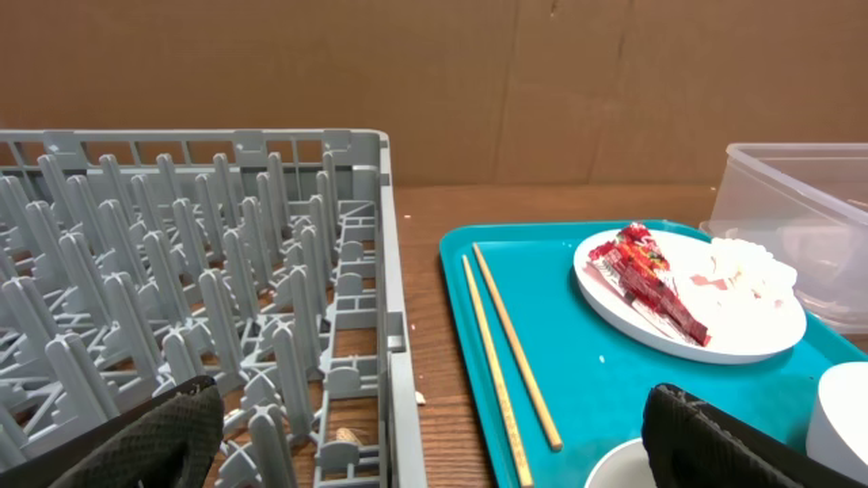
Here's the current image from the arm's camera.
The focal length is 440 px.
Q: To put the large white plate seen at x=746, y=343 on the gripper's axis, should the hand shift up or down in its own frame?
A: down
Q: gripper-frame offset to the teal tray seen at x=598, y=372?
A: 0.120 m right, 0.154 m down, 0.178 m forward
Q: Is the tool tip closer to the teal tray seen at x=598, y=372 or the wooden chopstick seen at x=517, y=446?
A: the wooden chopstick
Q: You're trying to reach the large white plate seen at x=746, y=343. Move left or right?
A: right
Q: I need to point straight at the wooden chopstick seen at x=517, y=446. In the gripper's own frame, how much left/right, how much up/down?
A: 0.050 m right, 0.153 m down
